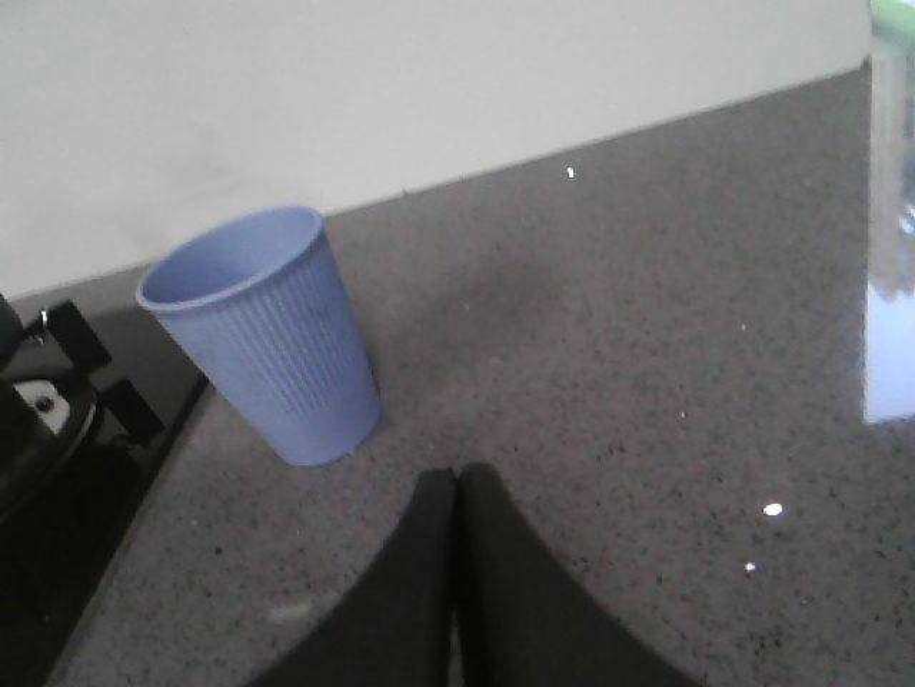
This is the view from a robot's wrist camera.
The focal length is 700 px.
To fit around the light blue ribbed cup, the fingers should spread 7.0 centimetres.
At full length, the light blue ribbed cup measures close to 11.9 centimetres.
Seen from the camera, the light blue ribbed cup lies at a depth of 26.5 centimetres.
